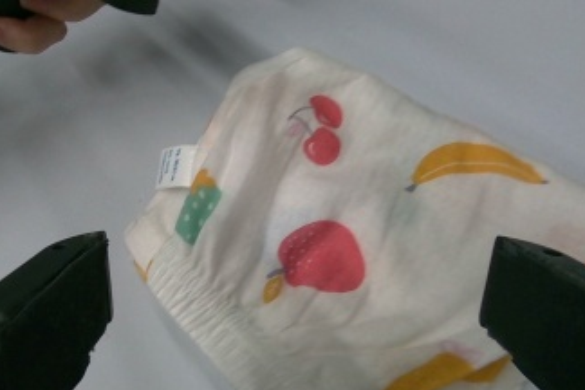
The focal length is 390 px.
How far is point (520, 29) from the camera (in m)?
0.183
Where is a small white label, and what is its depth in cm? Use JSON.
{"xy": [177, 157], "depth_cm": 18.7}
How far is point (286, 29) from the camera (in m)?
0.224
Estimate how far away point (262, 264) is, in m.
0.149
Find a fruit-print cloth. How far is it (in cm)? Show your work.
Location: (313, 259)
Opposite edges: (199, 145), (519, 373)
Size in pixels = √((519 - 199)² + (373 - 145)²) = 393 px
Real size ≈ 14.6 cm
Depth = focal length · real size / size in pixels = 390 · 14.6 / 393 = 14.5 cm
